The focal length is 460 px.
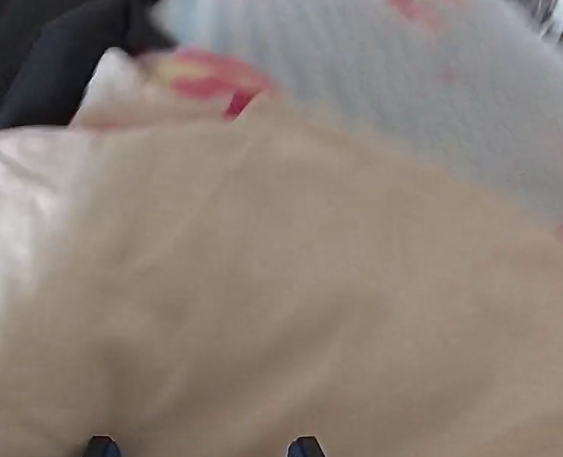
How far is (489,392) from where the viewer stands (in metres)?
0.183

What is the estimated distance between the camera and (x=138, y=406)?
124 millimetres

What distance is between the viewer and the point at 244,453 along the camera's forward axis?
0.410 feet

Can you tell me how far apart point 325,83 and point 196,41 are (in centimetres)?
9.7

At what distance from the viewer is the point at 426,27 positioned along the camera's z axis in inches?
24.73

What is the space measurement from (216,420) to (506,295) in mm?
174

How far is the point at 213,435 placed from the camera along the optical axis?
126 mm

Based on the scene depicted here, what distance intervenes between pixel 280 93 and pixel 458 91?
0.848 feet

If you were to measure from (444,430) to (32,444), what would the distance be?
0.154 metres

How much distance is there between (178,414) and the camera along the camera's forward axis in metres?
0.127

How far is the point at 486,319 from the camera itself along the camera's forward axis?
0.207 meters

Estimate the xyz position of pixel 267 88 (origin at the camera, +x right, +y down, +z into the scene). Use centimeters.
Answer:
(-0.7, -9.2, 28.9)

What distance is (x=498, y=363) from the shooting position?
19.5cm

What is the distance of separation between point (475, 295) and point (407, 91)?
23.0cm

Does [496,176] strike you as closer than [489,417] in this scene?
No

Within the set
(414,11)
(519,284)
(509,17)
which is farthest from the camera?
(509,17)

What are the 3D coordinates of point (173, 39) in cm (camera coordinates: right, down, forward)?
(-7.0, -13.9, 30.2)

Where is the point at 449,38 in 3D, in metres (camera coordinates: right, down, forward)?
(0.270, -0.308, 0.643)

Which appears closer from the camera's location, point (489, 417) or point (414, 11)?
point (489, 417)

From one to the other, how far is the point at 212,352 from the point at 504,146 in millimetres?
372

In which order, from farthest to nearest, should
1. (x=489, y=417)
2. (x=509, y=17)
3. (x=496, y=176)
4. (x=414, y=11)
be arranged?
(x=509, y=17)
(x=414, y=11)
(x=496, y=176)
(x=489, y=417)

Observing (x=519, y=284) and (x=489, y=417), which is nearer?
(x=489, y=417)

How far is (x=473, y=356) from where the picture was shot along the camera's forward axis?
0.621ft
